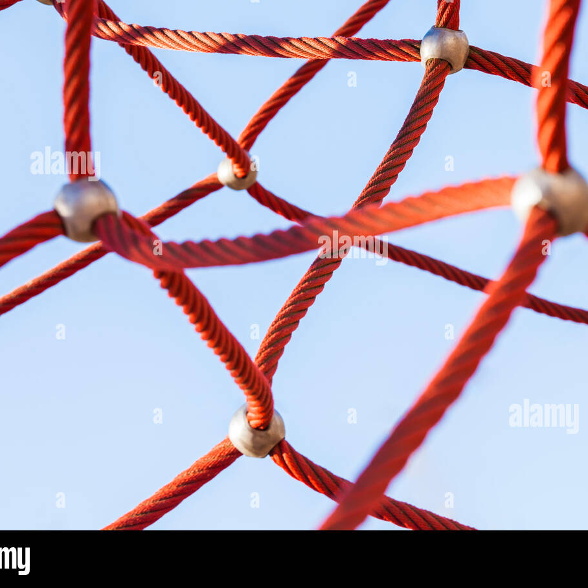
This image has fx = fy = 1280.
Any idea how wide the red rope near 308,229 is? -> Approximately 1.7 centimeters
